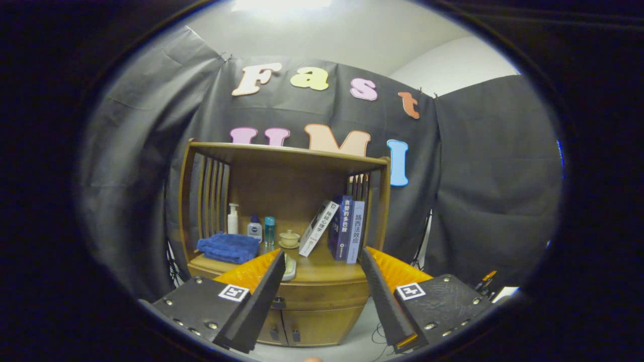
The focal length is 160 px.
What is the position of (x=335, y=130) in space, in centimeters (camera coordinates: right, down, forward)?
(5.3, -33.5, 80.3)

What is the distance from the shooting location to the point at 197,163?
662 millimetres

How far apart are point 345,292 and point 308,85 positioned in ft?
3.648

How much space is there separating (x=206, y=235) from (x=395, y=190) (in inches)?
36.42

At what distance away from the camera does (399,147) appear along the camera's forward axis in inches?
34.88

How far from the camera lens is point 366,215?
50.1 cm

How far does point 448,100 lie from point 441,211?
101.7 centimetres

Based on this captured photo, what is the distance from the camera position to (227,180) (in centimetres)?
61.3

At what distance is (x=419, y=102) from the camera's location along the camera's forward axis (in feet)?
3.246

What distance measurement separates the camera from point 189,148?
311 mm

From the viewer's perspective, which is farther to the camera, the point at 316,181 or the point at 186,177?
the point at 316,181

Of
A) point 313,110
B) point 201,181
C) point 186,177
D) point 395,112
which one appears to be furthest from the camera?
point 395,112

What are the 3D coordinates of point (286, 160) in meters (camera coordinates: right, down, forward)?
(-0.118, -0.094, 0.477)

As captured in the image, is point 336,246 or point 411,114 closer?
point 336,246

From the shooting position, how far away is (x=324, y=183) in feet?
2.397

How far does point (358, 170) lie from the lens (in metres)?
0.557

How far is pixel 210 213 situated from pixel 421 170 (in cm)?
111.3

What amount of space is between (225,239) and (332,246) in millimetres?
385

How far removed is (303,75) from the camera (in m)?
0.784

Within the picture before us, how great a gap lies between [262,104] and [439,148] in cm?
121.2

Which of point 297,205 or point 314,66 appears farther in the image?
point 314,66

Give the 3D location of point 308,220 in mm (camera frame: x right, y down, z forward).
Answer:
(-77, 166, 713)

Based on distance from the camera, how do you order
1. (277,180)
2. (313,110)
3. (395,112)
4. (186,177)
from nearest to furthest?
(186,177) → (277,180) → (313,110) → (395,112)
